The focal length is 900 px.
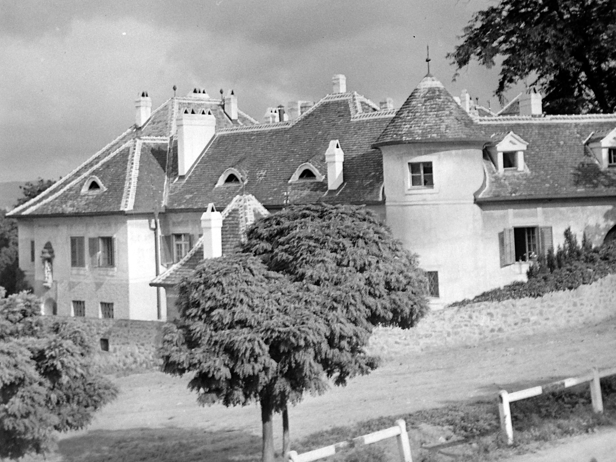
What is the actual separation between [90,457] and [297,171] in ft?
55.5

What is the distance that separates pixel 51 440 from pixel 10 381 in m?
1.81

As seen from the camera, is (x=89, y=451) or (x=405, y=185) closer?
(x=89, y=451)

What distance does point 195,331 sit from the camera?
15.1 m

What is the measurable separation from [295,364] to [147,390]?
12912mm

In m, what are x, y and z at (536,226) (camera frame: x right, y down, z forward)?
(8.06, -0.14, 31.64)

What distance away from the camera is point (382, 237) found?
17698 millimetres

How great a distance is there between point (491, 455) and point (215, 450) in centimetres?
692

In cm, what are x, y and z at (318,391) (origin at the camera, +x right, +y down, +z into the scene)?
(19, 284, 1588)

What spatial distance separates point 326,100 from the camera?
38185mm

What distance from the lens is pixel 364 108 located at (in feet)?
121

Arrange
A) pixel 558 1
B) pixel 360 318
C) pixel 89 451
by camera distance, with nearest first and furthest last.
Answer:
pixel 360 318 → pixel 89 451 → pixel 558 1

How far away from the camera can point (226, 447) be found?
19.6 metres

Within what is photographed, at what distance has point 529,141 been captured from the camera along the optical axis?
3347 centimetres

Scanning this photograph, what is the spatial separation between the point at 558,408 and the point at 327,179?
17.8 m

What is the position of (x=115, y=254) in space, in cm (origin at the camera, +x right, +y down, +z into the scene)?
(-795, 98, 3716)

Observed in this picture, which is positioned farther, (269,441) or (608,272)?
(608,272)

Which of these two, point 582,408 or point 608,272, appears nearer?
point 582,408

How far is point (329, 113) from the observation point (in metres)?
37.4

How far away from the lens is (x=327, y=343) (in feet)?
50.2

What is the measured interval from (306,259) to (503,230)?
1664 cm

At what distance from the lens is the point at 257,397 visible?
1583cm

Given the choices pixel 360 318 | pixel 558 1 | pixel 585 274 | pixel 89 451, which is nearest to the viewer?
pixel 360 318
